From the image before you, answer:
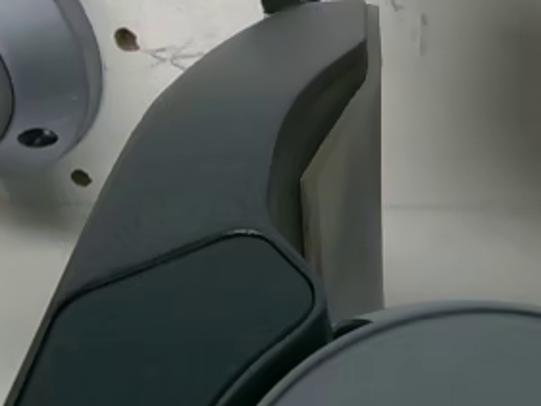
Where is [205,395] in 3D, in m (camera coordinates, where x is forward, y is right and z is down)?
(0.066, -0.005, 0.016)

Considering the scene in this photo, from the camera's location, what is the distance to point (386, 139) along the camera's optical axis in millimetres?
269

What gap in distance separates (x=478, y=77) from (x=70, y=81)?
0.144 m

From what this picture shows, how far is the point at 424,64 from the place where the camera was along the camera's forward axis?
9.74 inches

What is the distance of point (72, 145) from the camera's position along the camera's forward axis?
0.296 metres

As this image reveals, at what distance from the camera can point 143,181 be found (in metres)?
0.086

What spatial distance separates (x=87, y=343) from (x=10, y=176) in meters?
0.258

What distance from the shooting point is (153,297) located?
0.074m

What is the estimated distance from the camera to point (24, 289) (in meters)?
0.369

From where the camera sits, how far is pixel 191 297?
7.3 cm

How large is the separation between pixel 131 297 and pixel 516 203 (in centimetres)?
22.4

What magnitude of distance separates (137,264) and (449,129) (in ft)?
0.660

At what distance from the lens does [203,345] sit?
69mm

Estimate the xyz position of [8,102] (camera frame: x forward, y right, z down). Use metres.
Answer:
(0.271, -0.091, -0.036)

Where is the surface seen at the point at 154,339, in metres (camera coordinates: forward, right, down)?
(0.071, -0.010, 0.012)

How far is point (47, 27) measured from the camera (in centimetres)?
26.1
